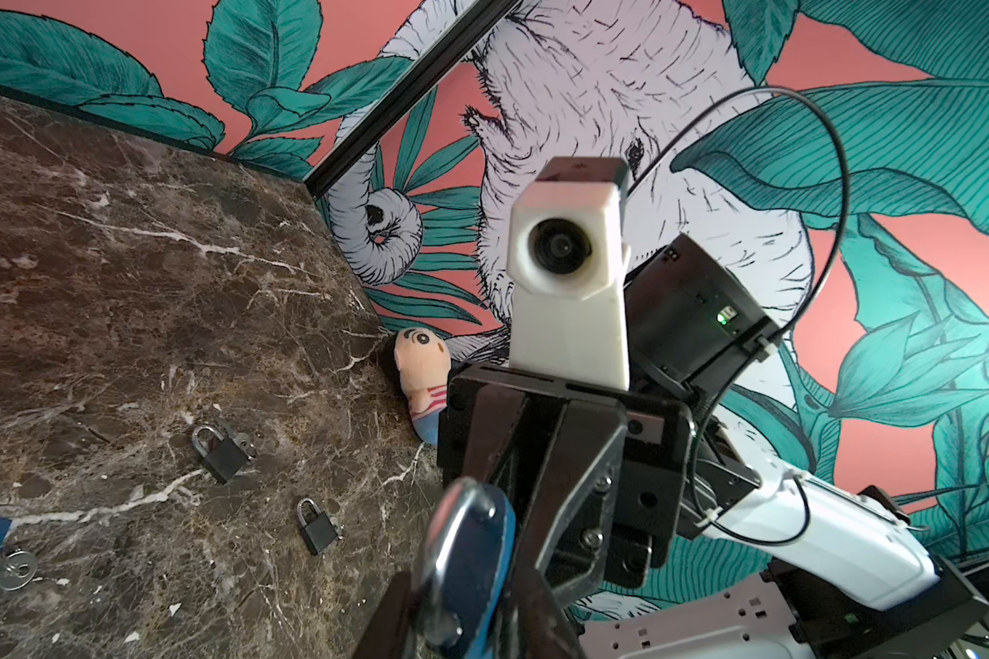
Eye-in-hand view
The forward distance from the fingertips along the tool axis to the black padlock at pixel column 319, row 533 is 24 centimetres.
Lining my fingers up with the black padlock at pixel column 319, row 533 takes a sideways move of 14 centimetres left.
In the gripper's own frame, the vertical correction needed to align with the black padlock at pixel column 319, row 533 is 26 centimetres down.
